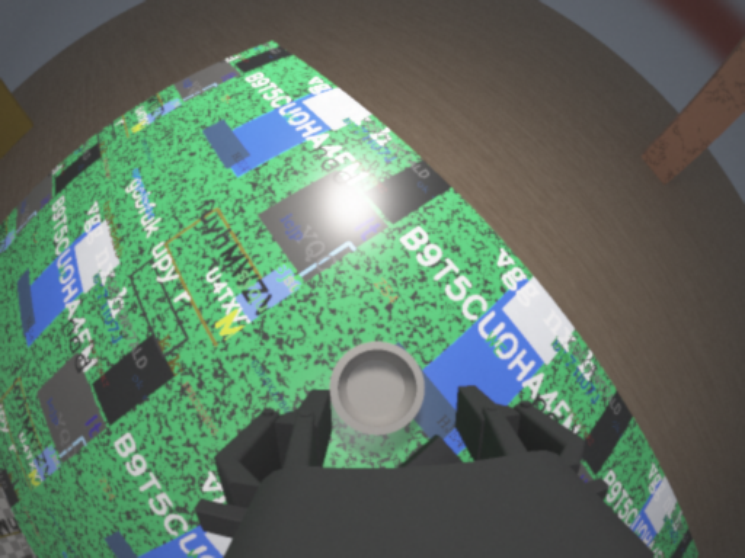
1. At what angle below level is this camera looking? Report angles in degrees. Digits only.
68
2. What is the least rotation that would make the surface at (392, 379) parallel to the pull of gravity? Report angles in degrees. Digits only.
89
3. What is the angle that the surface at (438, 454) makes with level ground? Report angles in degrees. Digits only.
0
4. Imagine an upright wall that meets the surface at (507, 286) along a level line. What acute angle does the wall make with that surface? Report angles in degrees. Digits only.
90
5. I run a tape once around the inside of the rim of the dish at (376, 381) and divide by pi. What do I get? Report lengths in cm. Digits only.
4.6
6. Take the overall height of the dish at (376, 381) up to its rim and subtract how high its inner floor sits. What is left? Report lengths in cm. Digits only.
1.1
